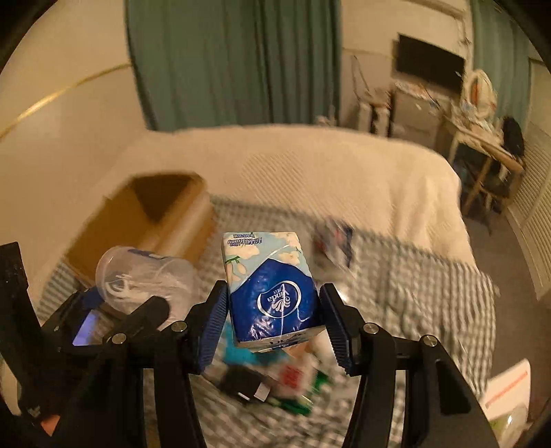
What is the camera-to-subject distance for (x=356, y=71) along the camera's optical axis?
1.532m

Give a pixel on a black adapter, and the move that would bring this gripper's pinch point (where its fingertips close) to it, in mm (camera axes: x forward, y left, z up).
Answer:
(245, 383), offset (113, 45, -179)

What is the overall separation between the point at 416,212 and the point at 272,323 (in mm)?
466

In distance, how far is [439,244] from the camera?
14.77 inches

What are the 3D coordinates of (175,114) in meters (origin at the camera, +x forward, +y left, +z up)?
(1.139, 0.668, 0.767)

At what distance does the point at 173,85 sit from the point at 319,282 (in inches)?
56.34

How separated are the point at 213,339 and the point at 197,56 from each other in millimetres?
1735

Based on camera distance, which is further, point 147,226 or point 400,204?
point 147,226

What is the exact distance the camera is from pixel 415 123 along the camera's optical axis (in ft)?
4.476

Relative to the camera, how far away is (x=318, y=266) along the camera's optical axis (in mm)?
365

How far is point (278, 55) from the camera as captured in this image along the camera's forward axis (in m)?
1.706

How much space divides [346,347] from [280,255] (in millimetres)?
70

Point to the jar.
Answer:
(145,279)

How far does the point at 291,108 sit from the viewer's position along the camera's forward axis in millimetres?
2125

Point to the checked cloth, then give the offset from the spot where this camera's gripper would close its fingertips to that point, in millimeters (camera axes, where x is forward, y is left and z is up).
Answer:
[413, 293], offset (185, -248, -77)

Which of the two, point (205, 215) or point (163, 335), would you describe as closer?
point (163, 335)

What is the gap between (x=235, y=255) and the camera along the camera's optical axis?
12.6 centimetres

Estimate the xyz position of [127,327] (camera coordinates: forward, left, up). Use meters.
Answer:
(0.073, 0.069, -0.045)

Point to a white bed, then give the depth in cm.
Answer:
(310, 165), 51.3 cm

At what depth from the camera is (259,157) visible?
55.8 cm

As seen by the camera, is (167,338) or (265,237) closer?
(167,338)
